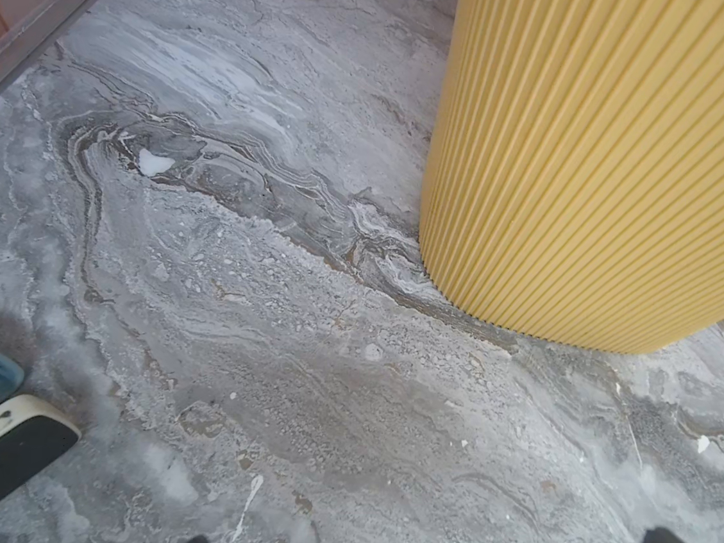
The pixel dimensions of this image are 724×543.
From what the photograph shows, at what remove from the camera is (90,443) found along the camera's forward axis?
0.220 meters

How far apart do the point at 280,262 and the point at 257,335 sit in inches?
1.82

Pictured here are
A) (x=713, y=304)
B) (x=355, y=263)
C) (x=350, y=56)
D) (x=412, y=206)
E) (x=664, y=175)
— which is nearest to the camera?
(x=664, y=175)

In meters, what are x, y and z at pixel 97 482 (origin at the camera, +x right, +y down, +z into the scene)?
(-0.119, 0.091, 0.212)

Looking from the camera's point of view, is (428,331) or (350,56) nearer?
(428,331)

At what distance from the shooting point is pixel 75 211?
0.922ft

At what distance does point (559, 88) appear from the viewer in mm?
137

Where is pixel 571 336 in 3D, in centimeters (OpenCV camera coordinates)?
(13.1, 3.8, 25.0)

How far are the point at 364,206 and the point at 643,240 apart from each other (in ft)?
0.591

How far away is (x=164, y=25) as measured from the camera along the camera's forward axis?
368 millimetres

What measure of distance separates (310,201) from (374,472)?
6.57 inches

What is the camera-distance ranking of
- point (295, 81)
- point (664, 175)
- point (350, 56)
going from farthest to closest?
point (350, 56), point (295, 81), point (664, 175)

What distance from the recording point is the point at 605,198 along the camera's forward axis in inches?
6.13

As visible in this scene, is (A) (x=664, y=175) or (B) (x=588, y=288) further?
(B) (x=588, y=288)

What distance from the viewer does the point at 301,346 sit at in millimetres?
250

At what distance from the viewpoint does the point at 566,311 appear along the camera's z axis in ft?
0.744

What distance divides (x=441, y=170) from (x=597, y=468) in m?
0.183

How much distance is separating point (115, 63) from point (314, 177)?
15.9 centimetres

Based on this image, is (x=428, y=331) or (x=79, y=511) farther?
(x=428, y=331)

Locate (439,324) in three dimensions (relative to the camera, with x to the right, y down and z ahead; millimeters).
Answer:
(49, 32, 264)

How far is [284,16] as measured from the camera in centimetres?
39.1

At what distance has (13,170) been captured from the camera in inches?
11.47
